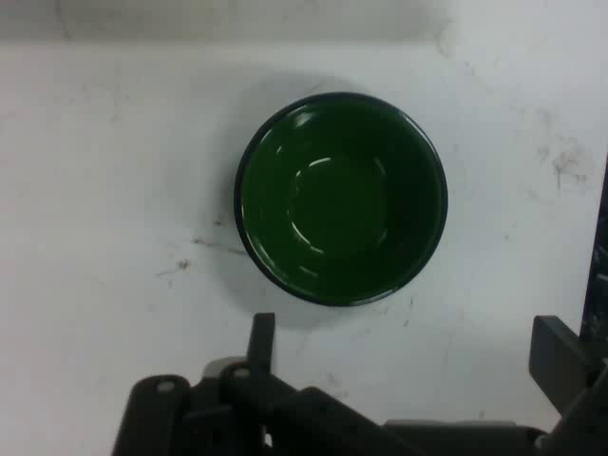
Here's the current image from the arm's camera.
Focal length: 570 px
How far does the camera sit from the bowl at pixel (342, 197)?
I'd estimate 473 millimetres.
